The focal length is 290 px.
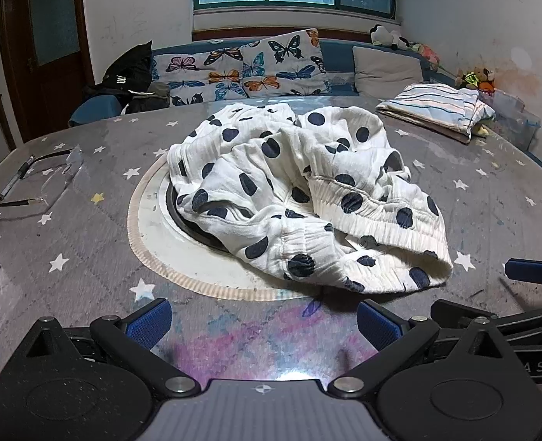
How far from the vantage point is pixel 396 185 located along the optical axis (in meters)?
0.230

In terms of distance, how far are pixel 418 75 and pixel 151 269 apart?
230.6 cm

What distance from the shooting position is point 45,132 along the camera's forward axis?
1.851m

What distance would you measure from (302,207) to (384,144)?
0.537 feet

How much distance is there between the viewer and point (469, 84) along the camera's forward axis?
150.6 cm

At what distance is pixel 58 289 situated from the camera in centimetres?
19.2

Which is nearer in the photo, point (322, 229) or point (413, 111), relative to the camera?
point (322, 229)

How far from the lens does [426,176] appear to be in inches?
13.17

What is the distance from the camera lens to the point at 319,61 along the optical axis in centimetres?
171.9

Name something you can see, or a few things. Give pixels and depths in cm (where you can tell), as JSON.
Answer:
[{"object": "round pale mat", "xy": [158, 246], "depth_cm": 23.8}, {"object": "pen", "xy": [14, 179]}, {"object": "grey star-patterned table", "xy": [80, 238], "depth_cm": 24.2}, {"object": "folded striped garment", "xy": [438, 110], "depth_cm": 46.3}]

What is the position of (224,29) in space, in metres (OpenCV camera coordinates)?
(-0.364, -1.547, 1.937)

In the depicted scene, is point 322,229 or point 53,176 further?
point 53,176

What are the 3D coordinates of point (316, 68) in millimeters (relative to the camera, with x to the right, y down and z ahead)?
(307, -1021, 1730)

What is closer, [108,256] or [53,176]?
[108,256]

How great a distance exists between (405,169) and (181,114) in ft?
1.351

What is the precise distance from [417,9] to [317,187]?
284.4 centimetres

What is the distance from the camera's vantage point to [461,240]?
24.3cm

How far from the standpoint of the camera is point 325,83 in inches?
69.69
